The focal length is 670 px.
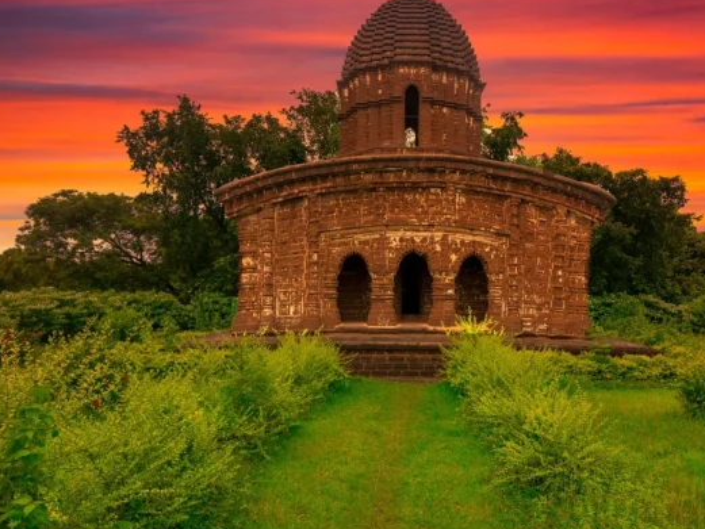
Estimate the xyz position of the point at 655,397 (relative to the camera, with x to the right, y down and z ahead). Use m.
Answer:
(5.73, 2.51, 12.29)

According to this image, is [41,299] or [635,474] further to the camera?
[41,299]

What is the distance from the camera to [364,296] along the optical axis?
21.5 m

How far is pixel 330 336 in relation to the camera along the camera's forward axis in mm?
17569

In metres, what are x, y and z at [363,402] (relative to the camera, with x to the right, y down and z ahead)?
(0.22, 2.64, 12.96)

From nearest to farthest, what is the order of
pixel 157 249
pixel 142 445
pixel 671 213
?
pixel 142 445 → pixel 671 213 → pixel 157 249

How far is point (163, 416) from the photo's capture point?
6.49m

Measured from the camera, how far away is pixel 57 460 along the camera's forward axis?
16.9 feet

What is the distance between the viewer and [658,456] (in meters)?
8.13

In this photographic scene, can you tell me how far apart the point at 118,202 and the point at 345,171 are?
2177 centimetres

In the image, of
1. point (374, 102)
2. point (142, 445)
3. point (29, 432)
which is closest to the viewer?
point (29, 432)

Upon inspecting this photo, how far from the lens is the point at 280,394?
993 centimetres

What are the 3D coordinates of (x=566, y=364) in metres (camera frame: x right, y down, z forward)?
(4.58, 2.14, 14.06)

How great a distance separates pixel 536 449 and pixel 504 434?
1.35 metres

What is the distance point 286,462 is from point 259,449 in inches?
14.7

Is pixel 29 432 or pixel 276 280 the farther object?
pixel 276 280

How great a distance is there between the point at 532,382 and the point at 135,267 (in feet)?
96.2

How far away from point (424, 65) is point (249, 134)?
1297 cm

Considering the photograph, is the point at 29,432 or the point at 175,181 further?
the point at 175,181

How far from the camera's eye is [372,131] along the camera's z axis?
22.2 metres

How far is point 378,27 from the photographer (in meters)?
22.9

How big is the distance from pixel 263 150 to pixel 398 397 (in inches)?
815

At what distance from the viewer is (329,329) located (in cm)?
1878
